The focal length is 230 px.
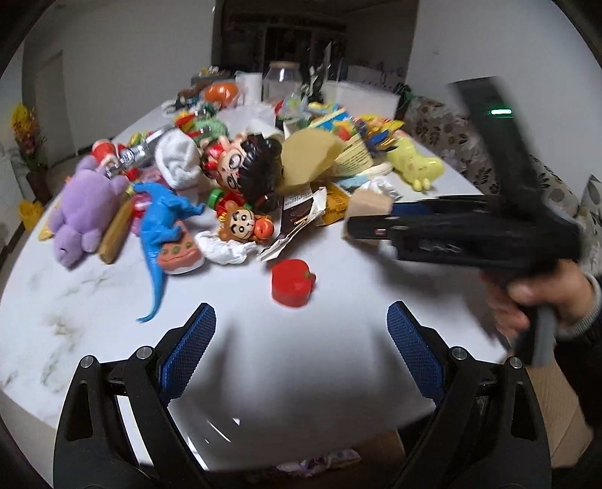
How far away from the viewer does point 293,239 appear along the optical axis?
0.660ft

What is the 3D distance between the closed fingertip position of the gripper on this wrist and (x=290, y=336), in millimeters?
26

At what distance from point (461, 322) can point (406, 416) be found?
94 millimetres

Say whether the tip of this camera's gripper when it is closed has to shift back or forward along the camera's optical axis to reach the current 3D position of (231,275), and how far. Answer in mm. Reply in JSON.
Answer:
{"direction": "forward", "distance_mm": 36}

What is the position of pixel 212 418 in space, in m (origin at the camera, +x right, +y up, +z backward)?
(-0.050, -0.096, -0.093)

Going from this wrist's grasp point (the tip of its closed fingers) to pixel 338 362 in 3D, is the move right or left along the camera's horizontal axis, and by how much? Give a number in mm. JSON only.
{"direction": "right", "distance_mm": 22}

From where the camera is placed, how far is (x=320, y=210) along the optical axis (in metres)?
0.192

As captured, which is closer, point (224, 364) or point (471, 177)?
point (224, 364)

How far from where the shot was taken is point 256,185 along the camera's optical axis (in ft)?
0.585

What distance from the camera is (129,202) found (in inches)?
7.50

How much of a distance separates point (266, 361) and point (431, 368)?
93 mm

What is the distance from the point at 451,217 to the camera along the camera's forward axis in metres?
0.101

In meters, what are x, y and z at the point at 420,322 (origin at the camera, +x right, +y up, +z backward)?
(0.089, -0.059, -0.151)

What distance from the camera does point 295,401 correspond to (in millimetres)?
108

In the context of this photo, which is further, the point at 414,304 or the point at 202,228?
the point at 202,228

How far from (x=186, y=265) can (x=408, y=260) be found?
0.473ft

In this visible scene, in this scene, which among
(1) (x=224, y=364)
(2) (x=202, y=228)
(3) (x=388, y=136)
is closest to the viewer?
(1) (x=224, y=364)

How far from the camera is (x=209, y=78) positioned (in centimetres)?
72.2

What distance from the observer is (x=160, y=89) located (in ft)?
6.814

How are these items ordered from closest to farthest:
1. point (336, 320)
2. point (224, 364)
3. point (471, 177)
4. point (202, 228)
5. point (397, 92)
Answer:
point (224, 364) → point (336, 320) → point (202, 228) → point (471, 177) → point (397, 92)

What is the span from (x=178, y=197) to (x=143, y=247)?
4.9cm

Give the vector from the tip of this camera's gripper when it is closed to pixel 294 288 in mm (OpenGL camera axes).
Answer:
(-5, 6, -16)

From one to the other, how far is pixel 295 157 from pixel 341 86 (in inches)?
13.21

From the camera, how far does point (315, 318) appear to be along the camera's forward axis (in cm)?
14.9

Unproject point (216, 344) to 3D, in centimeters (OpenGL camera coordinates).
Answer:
(-5.4, -6.2, -12.7)

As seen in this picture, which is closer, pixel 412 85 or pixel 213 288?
pixel 213 288

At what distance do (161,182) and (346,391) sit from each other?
0.792ft
